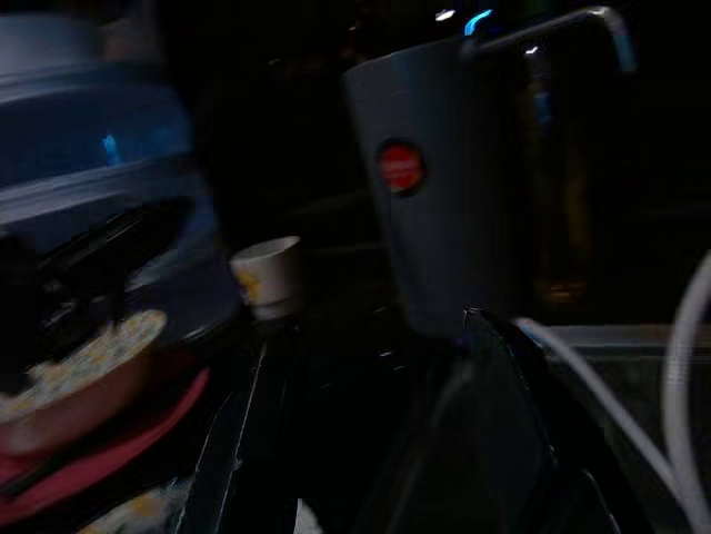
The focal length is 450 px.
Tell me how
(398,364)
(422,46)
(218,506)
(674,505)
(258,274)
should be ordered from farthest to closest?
(258,274), (398,364), (422,46), (674,505), (218,506)

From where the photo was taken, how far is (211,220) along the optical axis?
0.553m

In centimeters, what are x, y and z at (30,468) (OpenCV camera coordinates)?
(-24.2, 15.8, 33.2)

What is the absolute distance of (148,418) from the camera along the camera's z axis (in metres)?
0.370

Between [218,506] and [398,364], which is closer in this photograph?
[218,506]

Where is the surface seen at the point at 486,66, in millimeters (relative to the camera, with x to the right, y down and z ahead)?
(97, -141, 331)

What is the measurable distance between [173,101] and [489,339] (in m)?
0.519

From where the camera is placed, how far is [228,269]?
0.567m

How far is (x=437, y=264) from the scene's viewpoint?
1.216 feet

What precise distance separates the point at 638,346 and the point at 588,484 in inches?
12.79

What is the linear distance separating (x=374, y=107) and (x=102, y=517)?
34.0 centimetres

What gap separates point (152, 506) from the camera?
281 mm

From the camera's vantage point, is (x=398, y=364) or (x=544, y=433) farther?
(x=398, y=364)

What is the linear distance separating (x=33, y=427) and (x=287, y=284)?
0.274m

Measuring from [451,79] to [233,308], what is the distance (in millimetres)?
384

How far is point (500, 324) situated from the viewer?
0.096 m

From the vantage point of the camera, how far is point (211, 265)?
0.545m

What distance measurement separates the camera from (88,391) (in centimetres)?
33.3

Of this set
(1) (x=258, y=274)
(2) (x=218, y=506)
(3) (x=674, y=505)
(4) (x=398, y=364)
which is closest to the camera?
(2) (x=218, y=506)

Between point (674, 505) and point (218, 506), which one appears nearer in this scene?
point (218, 506)

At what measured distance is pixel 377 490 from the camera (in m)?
0.278

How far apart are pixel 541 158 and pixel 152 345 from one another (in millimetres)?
368

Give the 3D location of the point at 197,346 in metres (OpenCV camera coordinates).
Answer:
(-0.179, 0.101, 0.505)
